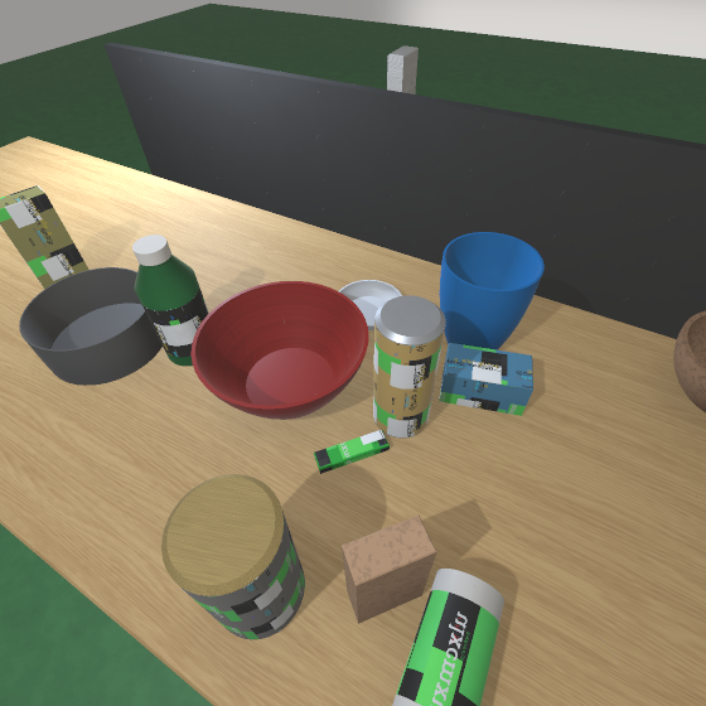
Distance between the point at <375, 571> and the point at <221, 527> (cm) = 8.8 centimeters
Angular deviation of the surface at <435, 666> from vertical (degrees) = 70°
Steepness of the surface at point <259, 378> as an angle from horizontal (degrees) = 0°
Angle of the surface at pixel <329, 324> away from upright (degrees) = 29°
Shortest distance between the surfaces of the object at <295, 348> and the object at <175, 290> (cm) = 1.5 centimeters
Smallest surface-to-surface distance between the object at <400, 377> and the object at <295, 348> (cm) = 1.2 centimeters
